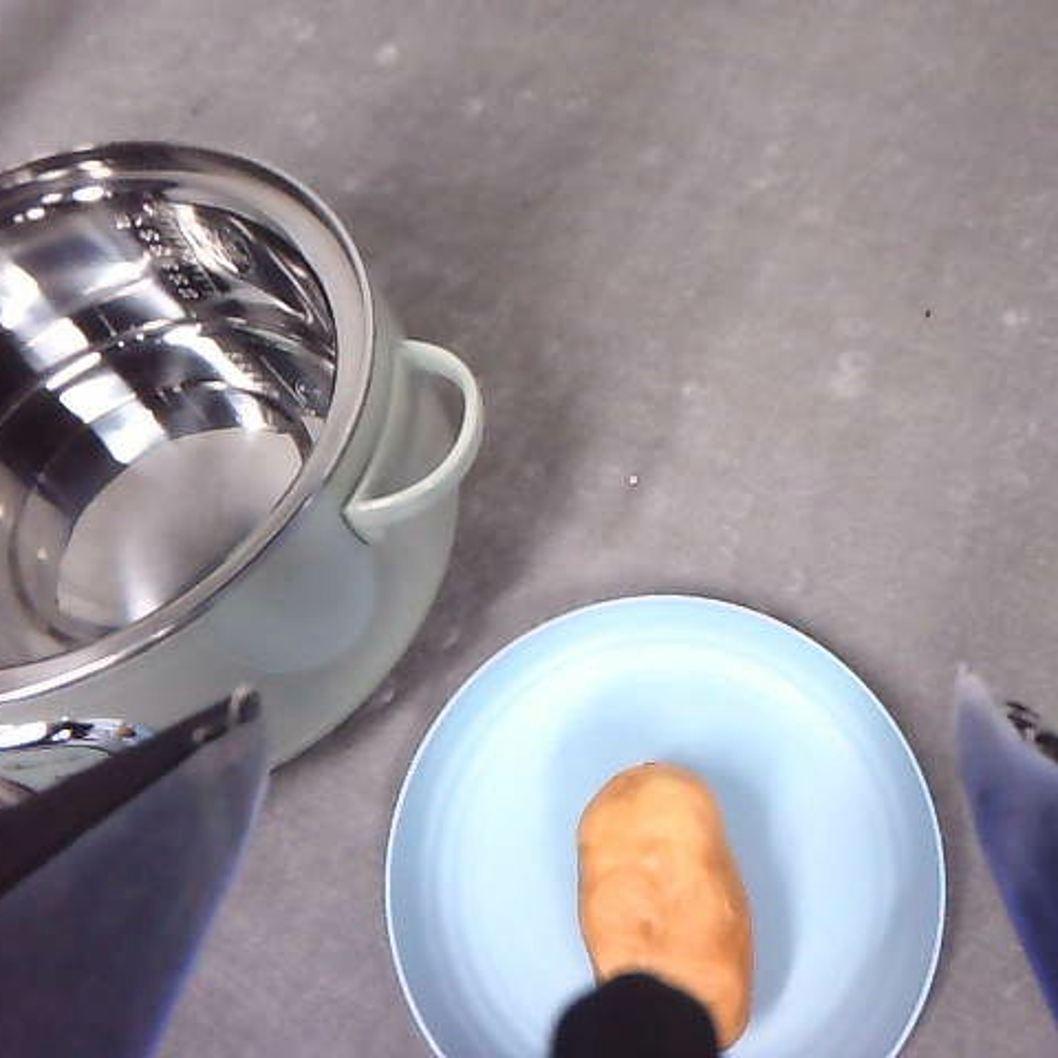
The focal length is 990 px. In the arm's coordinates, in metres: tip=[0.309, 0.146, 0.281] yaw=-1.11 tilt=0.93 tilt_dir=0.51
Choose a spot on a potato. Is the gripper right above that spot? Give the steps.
Potato: pixel (662, 893)
Going straight down, the gripper lands at: (659, 968)
Error right in the picture: about 0.001 m
Error up in the picture: about 0.023 m
Picture right, in the arm's axes = (cos(yaw), sin(yaw)) = (cos(-1.11), sin(-1.11)) = (0.445, -0.896)
Picture up, in the arm's axes = (-sin(yaw), cos(yaw)) = (0.896, 0.445)
Move = error right * picture right + error up * picture up = 0.001 * (0.445, -0.896) + 0.023 * (0.896, 0.445) = (0.021, 0.009) m
Target = tip + move = (0.309, 0.146) + (0.021, 0.009) = (0.330, 0.155) m
Distance to move = sqrt(0.021^2 + 0.009^2) = 0.023 m
Lined up (within 0.02 m)? 0.023 >= 0.02, so no
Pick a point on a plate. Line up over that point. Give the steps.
Plate: pixel (823, 752)
Going straight down, the gripper lands at: (659, 968)
Error right in the picture: about 0.065 m
Error up in the picture: about 0.083 m
Picture right, in the arm's axes = (cos(yaw), sin(yaw)) = (cos(-1.11), sin(-1.11)) = (0.445, -0.896)
Picture up, in the arm's axes = (-sin(yaw), cos(yaw)) = (0.896, 0.445)
Move = error right * picture right + error up * picture up = 0.065 * (0.445, -0.896) + 0.083 * (0.896, 0.445) = (0.103, -0.021) m
Target = tip + move = (0.309, 0.146) + (0.103, -0.021) = (0.412, 0.125) m
Distance to move = sqrt(0.103^2 + (-0.021)^2) = 0.105 m
Lined up before the move (within 0.02 m)? 0.105 >= 0.02, so no
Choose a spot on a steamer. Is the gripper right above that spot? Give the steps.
Steamer: pixel (120, 422)
Going straight down, the gripper lands at: (659, 968)
Error right in the picture: about -0.245 m
Error up in the picture: about 0.235 m
Picture right, in the arm's axes = (cos(yaw), sin(yaw)) = (cos(-1.11), sin(-1.11)) = (0.445, -0.896)
Picture up, in the arm's axes = (-sin(yaw), cos(yaw)) = (0.896, 0.445)
Move = error right * picture right + error up * picture up = -0.245 * (0.445, -0.896) + 0.235 * (0.896, 0.445) = (0.102, 0.324) m
Target = tip + move = (0.309, 0.146) + (0.102, 0.324) = (0.411, 0.470) m
Distance to move = sqrt(0.102^2 + 0.324^2) = 0.340 m
Lined up (within 0.02 m)? 0.340 >= 0.02, so no
